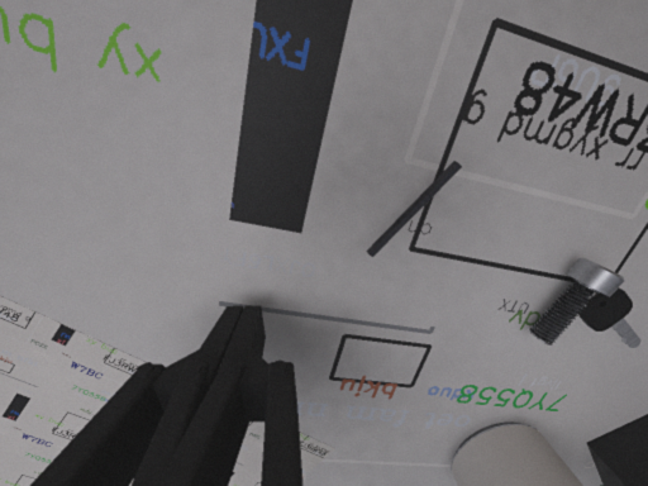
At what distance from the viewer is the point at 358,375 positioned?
160 millimetres

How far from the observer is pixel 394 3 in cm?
9.7

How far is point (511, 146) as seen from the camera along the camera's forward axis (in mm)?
120

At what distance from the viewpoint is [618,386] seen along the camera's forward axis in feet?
0.614

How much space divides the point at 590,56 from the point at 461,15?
5.5 cm

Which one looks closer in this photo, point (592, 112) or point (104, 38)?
point (104, 38)

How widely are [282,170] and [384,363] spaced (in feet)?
0.385

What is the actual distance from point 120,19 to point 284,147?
0.064 metres

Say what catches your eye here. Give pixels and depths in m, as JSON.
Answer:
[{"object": "key", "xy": [610, 315], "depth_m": 0.158}, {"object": "bolt", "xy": [575, 298], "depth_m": 0.140}]

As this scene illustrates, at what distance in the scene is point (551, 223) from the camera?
13.6 centimetres

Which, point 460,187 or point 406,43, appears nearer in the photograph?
point 406,43

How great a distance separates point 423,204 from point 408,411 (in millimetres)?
133

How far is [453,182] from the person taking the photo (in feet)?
0.405

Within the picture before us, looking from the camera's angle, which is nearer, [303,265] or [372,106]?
[372,106]

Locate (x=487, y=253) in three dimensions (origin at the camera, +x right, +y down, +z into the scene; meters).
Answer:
(0.080, 0.005, 0.139)

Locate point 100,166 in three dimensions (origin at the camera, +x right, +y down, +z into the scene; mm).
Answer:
(-84, -29, 107)

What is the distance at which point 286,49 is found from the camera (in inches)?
3.90

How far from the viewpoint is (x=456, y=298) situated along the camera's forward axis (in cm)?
14.7
